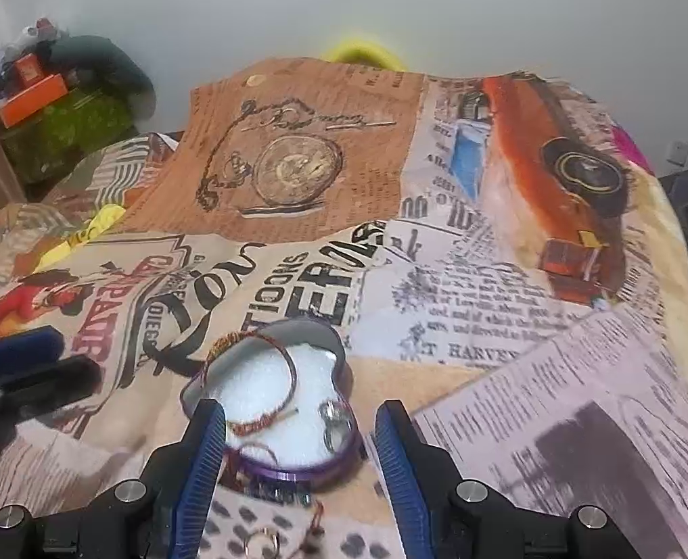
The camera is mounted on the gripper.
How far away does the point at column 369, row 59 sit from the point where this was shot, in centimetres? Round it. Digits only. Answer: 130
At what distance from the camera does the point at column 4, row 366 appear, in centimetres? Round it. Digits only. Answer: 13
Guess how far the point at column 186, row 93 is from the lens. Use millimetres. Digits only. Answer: 1515
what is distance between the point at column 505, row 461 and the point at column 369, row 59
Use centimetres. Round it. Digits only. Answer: 139
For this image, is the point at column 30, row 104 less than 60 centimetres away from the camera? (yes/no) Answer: no
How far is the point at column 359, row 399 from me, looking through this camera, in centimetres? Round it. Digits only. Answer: 25
